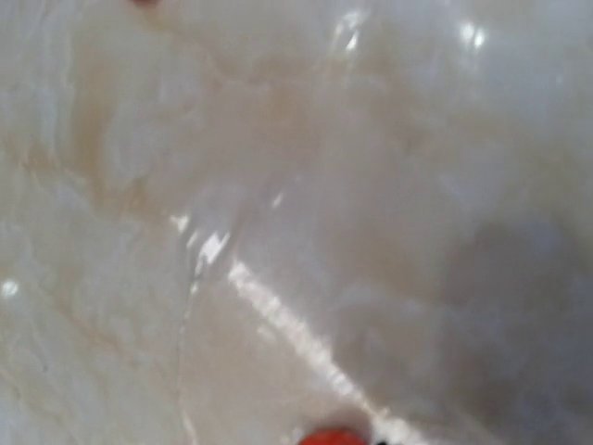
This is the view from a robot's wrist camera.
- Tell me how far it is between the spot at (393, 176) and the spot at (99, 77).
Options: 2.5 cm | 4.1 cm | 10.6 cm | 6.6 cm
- 10.6 cm
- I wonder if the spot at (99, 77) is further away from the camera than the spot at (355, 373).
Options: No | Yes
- Yes
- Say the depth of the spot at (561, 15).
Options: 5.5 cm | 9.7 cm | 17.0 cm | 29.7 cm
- 9.7 cm
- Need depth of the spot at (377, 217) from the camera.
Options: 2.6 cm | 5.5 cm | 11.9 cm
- 11.9 cm
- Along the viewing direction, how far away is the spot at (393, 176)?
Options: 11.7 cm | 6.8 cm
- 11.7 cm
